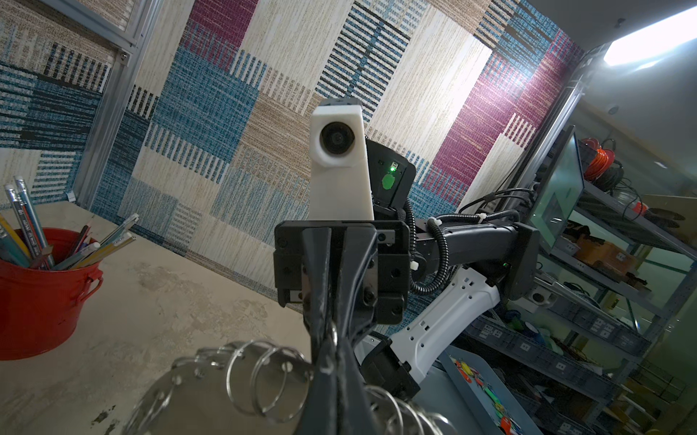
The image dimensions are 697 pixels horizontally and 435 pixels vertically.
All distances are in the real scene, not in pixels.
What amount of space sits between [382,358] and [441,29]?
2.332ft

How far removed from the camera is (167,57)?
0.592m

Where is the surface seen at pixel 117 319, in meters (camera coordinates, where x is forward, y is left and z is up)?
(0.386, 0.343, -0.163)

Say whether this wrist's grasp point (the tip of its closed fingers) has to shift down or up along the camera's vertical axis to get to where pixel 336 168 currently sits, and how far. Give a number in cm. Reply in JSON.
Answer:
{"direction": "up", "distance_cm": 7.7}

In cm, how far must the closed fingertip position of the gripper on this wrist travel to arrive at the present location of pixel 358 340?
5.7

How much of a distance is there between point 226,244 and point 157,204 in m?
0.204

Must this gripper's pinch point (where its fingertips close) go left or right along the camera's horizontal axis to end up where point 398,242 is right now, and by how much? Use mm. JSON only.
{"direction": "right", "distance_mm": 49}

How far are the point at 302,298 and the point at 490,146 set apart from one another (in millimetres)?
715

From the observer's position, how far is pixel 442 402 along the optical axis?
0.611m

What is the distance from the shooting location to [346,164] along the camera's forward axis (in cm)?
15.9

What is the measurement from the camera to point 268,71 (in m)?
0.605

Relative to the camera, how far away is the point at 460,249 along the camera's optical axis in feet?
1.111

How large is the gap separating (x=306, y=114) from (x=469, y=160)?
1.512ft

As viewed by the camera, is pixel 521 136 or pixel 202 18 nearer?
pixel 202 18

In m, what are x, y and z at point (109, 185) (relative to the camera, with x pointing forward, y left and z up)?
(0.638, 0.588, 0.061)

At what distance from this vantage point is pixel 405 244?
180mm

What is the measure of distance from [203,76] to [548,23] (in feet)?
2.907

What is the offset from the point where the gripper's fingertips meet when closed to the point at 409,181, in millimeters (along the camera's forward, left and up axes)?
(174, -83, 80)

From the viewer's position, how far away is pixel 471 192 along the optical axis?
0.693 meters

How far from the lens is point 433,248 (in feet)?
1.013

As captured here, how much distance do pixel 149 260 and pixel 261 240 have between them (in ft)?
0.820

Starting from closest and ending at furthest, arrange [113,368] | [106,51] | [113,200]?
[113,368] → [106,51] → [113,200]

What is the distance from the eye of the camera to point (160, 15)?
57.6 cm

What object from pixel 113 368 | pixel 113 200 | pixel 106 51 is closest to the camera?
pixel 113 368

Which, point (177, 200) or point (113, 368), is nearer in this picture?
point (113, 368)

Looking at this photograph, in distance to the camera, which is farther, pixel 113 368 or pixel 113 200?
pixel 113 200

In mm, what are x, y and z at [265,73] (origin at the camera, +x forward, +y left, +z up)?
(606, 169, 316)
